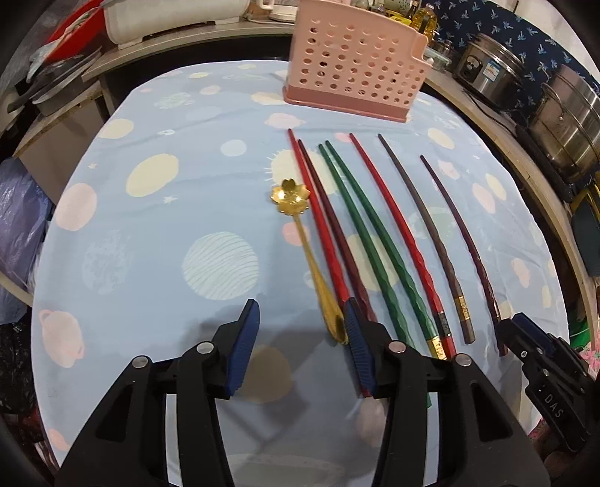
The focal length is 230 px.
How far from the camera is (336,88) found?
0.238m

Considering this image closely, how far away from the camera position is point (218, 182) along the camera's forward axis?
17.0cm

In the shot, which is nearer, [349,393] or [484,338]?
[349,393]

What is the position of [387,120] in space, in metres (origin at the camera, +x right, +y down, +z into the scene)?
(0.122, -0.174, 0.277)

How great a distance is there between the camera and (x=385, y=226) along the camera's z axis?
17.4 centimetres

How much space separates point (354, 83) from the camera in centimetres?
23.1

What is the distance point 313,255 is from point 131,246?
0.131 metres

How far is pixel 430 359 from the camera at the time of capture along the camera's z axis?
0.070 meters

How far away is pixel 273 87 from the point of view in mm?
275

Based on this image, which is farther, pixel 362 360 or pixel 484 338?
pixel 484 338

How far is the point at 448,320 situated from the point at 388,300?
0.057 meters

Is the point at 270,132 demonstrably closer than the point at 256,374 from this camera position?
No

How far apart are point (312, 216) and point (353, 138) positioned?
4.74 inches

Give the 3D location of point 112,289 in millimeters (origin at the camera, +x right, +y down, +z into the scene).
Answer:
(-126, 31, 115)

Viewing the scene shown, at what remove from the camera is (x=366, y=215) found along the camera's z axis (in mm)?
178

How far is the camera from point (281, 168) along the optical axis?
18.8 cm

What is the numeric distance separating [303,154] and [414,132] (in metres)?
0.191

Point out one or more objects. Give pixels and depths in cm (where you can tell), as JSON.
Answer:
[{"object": "pink perforated holder", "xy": [356, 63], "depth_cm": 20.7}, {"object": "blue planet-print tablecloth", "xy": [149, 232], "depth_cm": 14.0}, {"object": "gold flower spoon", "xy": [290, 195], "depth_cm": 16.6}, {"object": "rice cooker", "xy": [491, 71]}]
